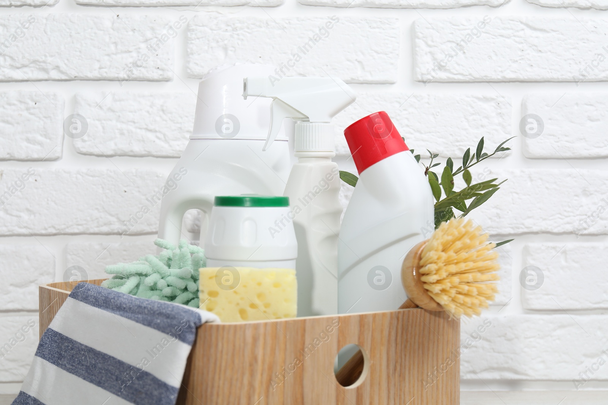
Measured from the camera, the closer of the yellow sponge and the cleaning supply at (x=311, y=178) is the yellow sponge.
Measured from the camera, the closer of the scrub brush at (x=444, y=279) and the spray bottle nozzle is the scrub brush.
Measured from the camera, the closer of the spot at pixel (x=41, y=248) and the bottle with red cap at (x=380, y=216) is the bottle with red cap at (x=380, y=216).
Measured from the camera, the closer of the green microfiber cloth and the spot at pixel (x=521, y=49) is the green microfiber cloth.
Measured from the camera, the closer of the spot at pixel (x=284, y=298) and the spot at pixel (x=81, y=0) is the spot at pixel (x=284, y=298).
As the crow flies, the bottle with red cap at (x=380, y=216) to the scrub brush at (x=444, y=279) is nine centimetres.
